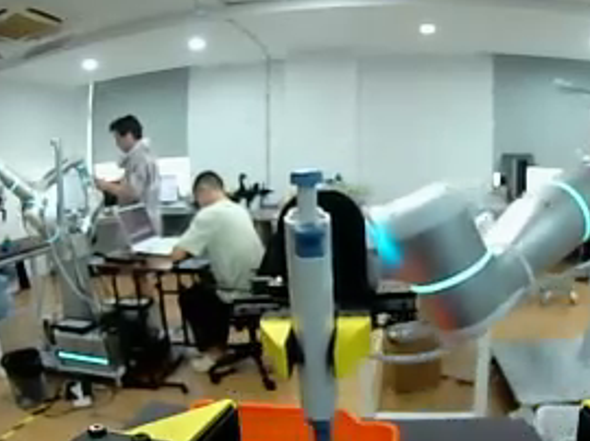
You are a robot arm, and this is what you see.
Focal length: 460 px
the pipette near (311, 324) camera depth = 23.5 centimeters
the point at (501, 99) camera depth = 493.0 centimeters
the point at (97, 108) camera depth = 606.7 centimeters
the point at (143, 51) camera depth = 472.8 centimeters
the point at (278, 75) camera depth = 546.4 centimeters
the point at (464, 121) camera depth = 503.5 centimeters
